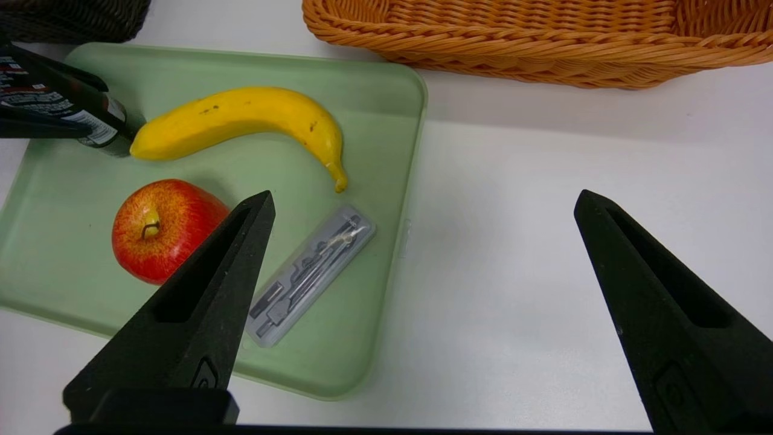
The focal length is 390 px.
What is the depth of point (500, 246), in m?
0.291
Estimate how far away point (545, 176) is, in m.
0.298
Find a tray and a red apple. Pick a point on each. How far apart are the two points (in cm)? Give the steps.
Tray: pixel (65, 283), depth ≈ 35.1 cm
Red apple: pixel (173, 213), depth ≈ 26.8 cm
Gap across the image ≈ 15.7 cm
Depth gap = 35.1 − 26.8 = 8.3 cm
Distance = √(gap across the image² + depth gap²) = √(15.7² + 8.3²) = 17.8 cm
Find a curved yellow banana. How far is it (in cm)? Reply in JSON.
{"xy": [245, 110], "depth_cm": 31.7}
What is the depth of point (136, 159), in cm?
36.9
